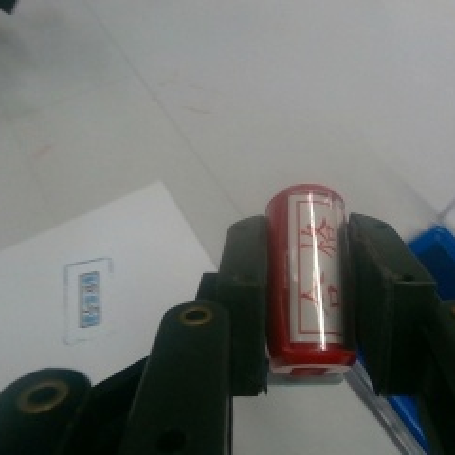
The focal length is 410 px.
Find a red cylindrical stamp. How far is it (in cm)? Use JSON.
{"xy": [311, 351], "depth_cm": 8.4}
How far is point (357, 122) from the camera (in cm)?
28.4
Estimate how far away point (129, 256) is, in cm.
22.1
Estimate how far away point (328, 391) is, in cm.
18.8
